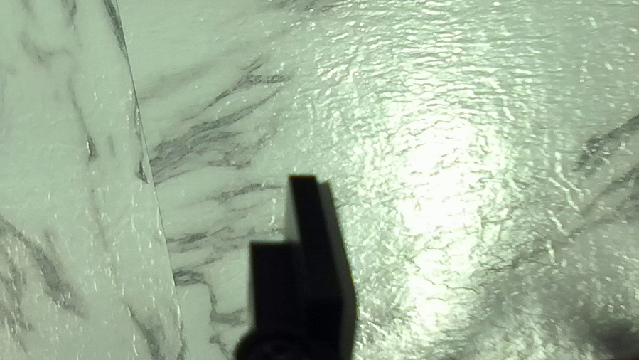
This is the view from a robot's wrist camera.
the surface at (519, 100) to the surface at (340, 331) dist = 0.39 meters
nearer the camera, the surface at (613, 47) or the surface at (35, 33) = The surface at (35, 33)
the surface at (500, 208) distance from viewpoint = 0.48 meters
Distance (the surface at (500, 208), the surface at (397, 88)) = 0.10 meters
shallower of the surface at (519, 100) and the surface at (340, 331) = The surface at (340, 331)
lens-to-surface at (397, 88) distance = 0.45 meters
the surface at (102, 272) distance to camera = 0.41 meters
